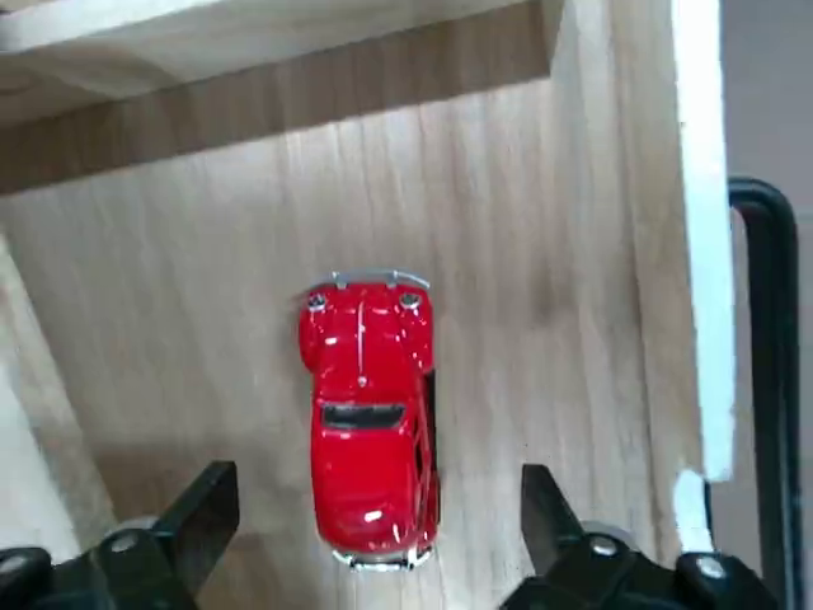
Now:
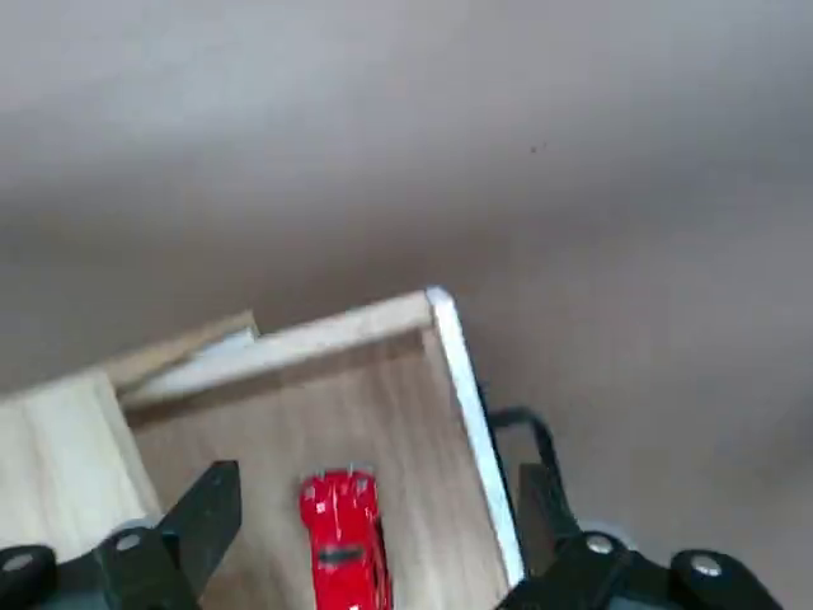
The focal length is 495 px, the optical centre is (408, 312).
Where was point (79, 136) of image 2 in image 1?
out of view
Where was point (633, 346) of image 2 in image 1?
out of view
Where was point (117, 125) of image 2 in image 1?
out of view
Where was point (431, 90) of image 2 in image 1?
out of view
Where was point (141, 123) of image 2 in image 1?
out of view
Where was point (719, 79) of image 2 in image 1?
out of view
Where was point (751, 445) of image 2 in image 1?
out of view
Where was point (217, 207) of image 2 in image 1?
out of view
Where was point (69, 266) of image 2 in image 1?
out of view
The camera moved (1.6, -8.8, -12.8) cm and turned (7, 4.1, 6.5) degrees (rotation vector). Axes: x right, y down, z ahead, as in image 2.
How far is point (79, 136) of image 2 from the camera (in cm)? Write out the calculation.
Same point in image 1: out of view, so can't triangulate
Estimated depth ~ 40.4 cm
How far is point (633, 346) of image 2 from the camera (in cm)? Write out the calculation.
Same point in image 1: out of view, so can't triangulate
Estimated depth ~ 41.2 cm
